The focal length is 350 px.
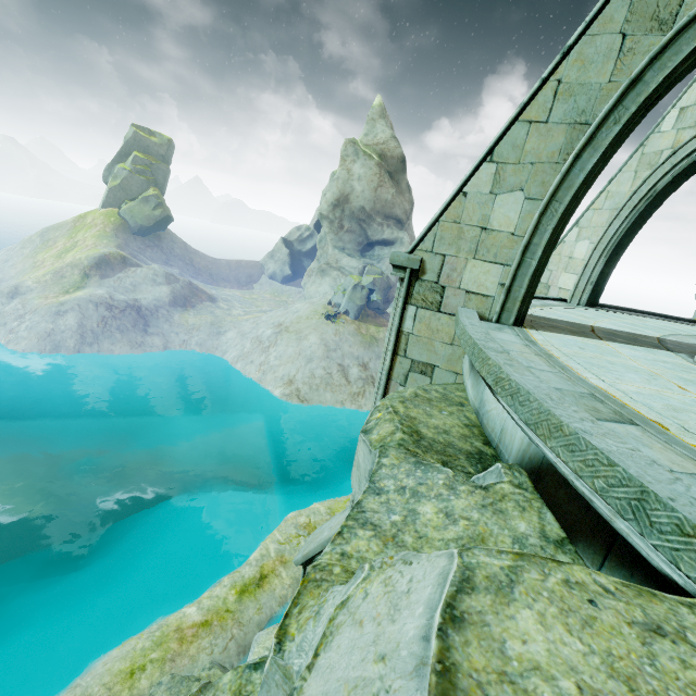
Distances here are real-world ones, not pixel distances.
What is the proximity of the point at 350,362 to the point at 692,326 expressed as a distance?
28.3 meters

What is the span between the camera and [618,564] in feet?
5.70

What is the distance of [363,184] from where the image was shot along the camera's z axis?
4650 cm

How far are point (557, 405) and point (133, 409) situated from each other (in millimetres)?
36159

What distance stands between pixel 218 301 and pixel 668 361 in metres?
51.8

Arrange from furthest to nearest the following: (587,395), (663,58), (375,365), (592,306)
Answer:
(375,365)
(592,306)
(663,58)
(587,395)

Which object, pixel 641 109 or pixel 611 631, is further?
pixel 641 109

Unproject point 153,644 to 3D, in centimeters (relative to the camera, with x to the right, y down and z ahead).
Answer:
(-720, 1099, 1291)

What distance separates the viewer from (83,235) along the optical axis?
52.1 metres

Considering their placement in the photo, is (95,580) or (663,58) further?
(95,580)

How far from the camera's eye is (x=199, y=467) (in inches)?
1102

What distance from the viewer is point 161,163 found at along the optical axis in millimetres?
58625

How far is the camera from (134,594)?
1548cm

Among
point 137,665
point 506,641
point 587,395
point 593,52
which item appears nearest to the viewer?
point 506,641

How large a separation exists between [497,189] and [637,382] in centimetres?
275

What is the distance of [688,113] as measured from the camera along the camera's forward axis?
7.26 metres

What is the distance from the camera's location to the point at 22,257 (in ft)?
175

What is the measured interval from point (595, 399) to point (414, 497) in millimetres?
1505

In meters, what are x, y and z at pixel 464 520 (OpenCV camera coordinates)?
(0.70, 1.03, 2.09)

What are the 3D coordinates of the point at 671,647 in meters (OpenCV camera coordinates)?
(0.95, 0.88, 1.02)

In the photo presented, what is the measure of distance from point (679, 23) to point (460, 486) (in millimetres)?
4938

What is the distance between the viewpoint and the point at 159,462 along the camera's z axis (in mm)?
28234

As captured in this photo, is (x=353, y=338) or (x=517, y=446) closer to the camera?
(x=517, y=446)
